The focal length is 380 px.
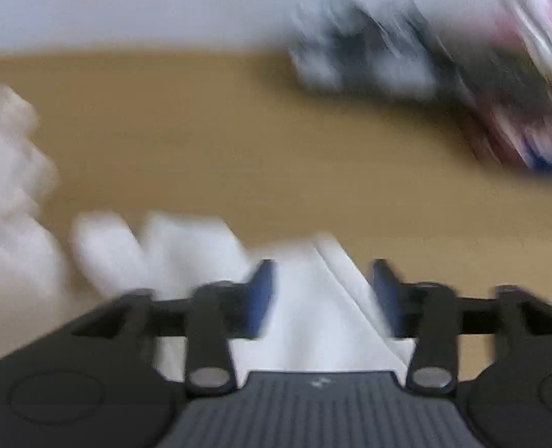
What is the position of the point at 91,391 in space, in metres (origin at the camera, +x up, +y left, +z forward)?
(-0.030, 0.034, 0.057)

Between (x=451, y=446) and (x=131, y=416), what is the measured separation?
49 mm

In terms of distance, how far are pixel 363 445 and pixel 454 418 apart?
0.60 inches

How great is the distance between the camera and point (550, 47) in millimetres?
338

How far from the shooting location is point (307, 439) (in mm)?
49

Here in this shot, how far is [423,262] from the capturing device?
1.251ft

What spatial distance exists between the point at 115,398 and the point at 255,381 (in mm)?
25

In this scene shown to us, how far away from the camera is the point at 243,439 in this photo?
49mm

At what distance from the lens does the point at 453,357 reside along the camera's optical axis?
6.5 centimetres

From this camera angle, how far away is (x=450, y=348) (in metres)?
0.068

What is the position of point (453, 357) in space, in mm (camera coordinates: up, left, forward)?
(-27, -34, 65)

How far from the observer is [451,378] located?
0.058 m

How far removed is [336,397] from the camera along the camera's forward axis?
0.057 metres

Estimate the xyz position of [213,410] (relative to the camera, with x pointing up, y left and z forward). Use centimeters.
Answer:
(-3.0, 1.1, 5.5)

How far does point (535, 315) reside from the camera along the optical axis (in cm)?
7.6

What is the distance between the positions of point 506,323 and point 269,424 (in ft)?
0.188

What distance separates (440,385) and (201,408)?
0.040 m
